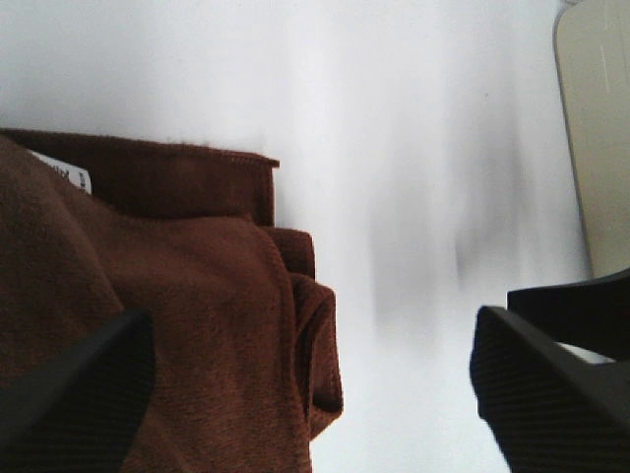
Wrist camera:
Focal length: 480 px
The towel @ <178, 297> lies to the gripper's left.
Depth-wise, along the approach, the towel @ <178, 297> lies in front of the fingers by 4.3 centimetres.
